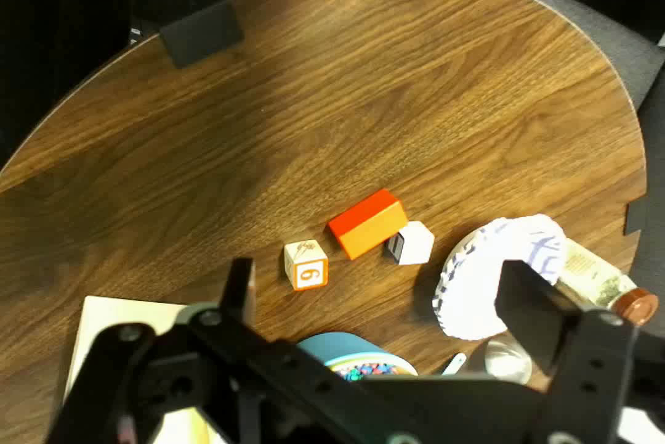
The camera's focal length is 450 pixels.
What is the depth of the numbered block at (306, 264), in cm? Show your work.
Real span: about 4.1 cm
Opposite edges: (302, 241), (310, 287)
Apparent span = sqrt((310 - 302)^2 + (287 - 241)^2) = 47 px
Depth = focal length * real span / apparent span = 450 * 4.1 / 47 = 39.3 cm
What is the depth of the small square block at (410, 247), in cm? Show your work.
Real span: about 4.1 cm
Opposite edges: (396, 260), (430, 231)
Apparent span = sqrt((430 - 396)^2 + (260 - 231)^2) = 45 px
Depth = focal length * real span / apparent span = 450 * 4.1 / 45 = 41.0 cm
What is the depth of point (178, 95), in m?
0.316
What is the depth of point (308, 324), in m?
0.461
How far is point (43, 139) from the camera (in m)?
0.304
